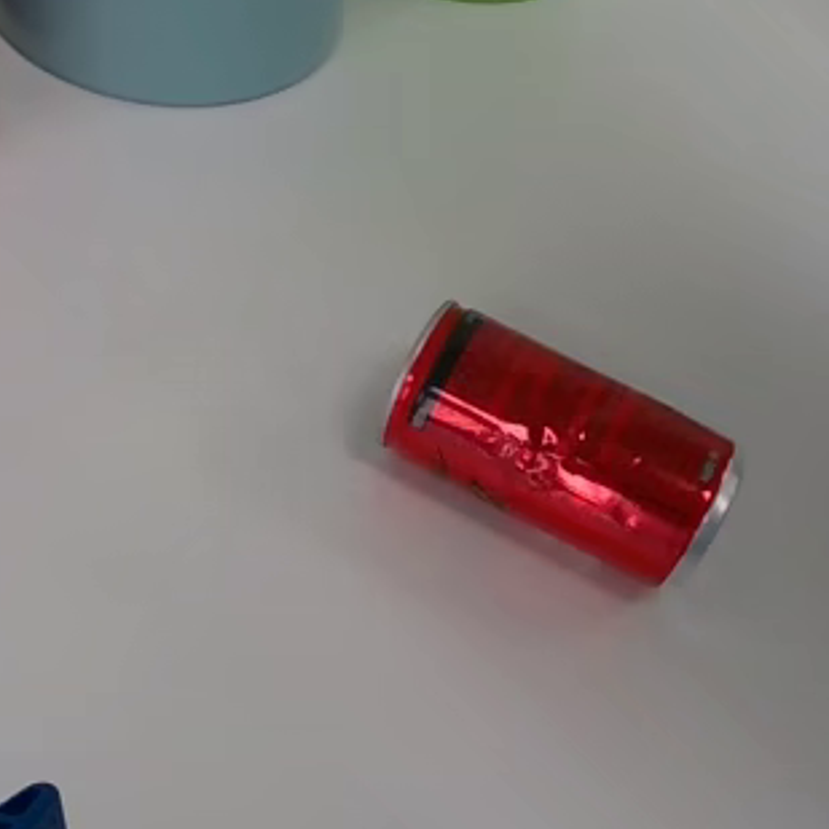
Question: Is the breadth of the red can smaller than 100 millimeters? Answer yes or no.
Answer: yes

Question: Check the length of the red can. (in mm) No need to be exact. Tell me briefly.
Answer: Around 105 millimeters long.

